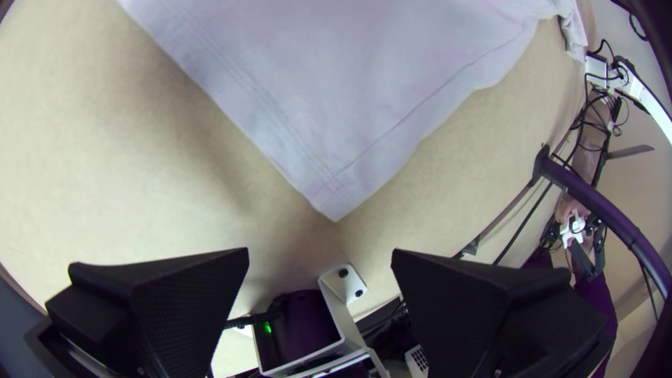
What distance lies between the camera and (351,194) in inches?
5.72

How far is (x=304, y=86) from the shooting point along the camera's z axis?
0.104 m

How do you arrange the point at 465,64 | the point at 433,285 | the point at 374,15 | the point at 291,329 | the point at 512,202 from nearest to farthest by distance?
the point at 433,285 → the point at 374,15 → the point at 465,64 → the point at 291,329 → the point at 512,202

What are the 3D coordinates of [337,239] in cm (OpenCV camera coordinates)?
(1.1, 3.2, 16.2)

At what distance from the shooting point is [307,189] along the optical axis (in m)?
0.133

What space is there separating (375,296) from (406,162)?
0.145 m

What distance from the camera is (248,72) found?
93 millimetres

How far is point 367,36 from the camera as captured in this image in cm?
9.9

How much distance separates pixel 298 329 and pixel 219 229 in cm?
8.8

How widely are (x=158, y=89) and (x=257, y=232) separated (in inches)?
3.71

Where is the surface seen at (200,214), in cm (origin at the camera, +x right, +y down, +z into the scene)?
(-6.5, 1.2, 11.9)

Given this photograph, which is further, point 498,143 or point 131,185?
point 498,143

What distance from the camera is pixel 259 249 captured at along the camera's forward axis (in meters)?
0.144

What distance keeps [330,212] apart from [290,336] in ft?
0.305

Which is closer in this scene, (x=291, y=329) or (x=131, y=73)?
(x=131, y=73)

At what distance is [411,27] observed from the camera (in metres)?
0.102

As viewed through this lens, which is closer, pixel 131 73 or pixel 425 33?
pixel 131 73

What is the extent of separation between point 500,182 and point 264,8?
26.1cm

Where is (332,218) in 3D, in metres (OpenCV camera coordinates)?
(0.007, 0.016, 0.150)

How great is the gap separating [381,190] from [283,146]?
7.1 centimetres

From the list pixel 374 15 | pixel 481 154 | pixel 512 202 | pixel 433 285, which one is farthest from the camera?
pixel 512 202

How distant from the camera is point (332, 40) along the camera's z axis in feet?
0.316

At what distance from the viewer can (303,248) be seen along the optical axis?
0.510 ft
